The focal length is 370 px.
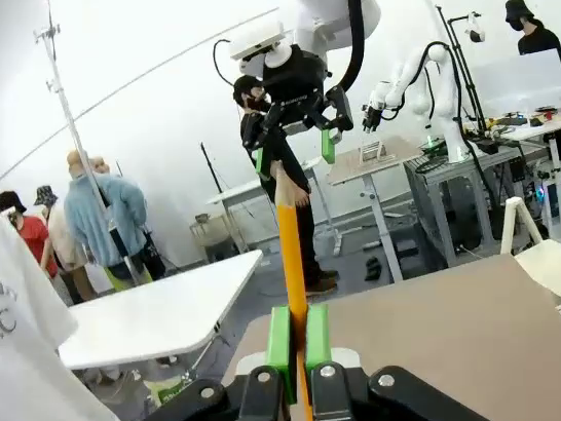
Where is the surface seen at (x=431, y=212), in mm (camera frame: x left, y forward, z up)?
(-1172, 2752, -4)

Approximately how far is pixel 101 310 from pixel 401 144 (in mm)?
2344

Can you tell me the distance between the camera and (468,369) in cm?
44.5

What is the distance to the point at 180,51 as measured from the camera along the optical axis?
14.141 ft

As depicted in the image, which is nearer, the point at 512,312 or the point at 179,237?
the point at 512,312

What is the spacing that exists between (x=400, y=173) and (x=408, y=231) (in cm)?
182.1

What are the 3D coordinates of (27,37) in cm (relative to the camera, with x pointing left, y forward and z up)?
(375.9, 419.5, 259.5)

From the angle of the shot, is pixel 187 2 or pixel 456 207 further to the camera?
pixel 187 2

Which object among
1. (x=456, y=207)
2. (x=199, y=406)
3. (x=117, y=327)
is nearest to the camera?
(x=199, y=406)

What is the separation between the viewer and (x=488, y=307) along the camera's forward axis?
553 mm

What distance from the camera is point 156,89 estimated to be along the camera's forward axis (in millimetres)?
4509

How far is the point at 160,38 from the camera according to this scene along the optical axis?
4.29 metres

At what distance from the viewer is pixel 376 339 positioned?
23.92 inches

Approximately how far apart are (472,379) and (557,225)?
244.2 centimetres

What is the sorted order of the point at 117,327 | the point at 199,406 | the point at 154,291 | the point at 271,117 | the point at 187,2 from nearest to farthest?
the point at 199,406 < the point at 271,117 < the point at 117,327 < the point at 154,291 < the point at 187,2

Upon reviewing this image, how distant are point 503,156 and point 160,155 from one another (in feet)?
13.25

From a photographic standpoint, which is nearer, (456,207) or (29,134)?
(456,207)

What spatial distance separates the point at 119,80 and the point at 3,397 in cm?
494.4

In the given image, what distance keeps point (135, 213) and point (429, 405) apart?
109.04 inches

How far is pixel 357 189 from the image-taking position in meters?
4.45

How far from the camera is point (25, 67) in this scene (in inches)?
170.59

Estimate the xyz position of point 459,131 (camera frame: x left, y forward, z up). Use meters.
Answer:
(-1.168, 2.219, 0.528)

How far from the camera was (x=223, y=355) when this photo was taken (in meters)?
2.72
